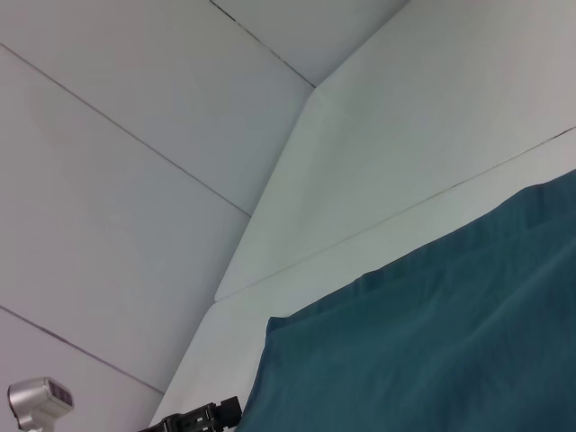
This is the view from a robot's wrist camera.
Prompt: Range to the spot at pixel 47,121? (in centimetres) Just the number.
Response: 96.9

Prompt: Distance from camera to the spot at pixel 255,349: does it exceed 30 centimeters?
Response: Yes

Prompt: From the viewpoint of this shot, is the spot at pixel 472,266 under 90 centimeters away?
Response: Yes

